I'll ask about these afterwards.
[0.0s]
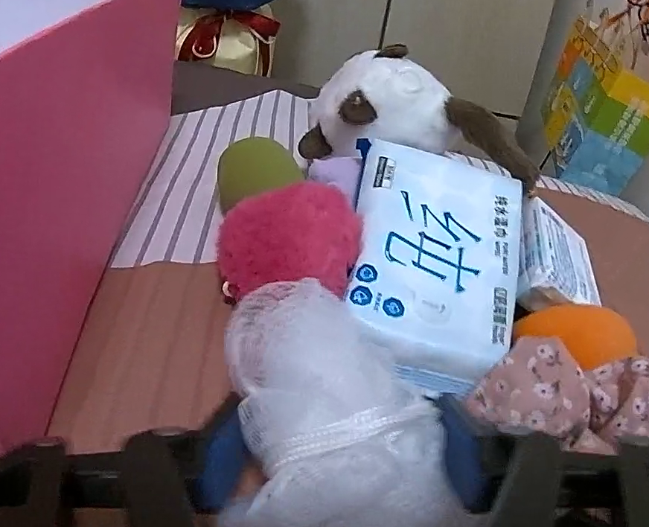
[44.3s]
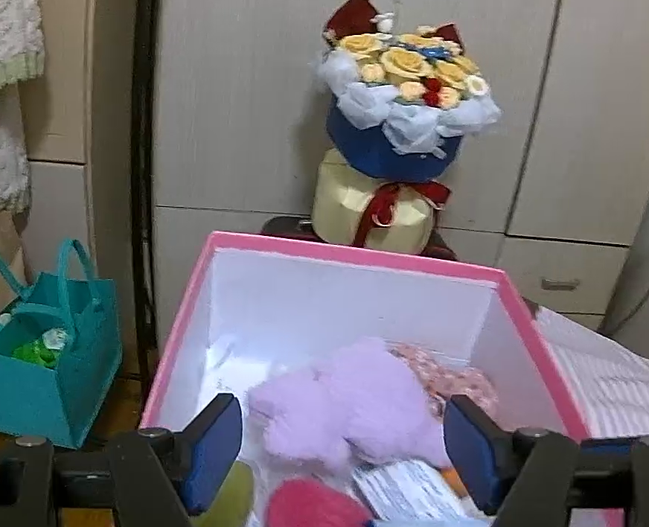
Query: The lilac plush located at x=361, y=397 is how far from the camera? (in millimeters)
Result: 291 millimetres
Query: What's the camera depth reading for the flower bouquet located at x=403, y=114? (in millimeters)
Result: 679 millimetres
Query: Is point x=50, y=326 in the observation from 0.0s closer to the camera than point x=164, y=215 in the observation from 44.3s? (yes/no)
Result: yes
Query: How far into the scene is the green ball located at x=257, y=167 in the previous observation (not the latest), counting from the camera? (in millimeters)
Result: 250 millimetres
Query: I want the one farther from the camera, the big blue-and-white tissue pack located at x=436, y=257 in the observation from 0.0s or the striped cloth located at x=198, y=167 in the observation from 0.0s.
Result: the striped cloth
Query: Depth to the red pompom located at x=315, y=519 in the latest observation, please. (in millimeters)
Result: 252 millimetres
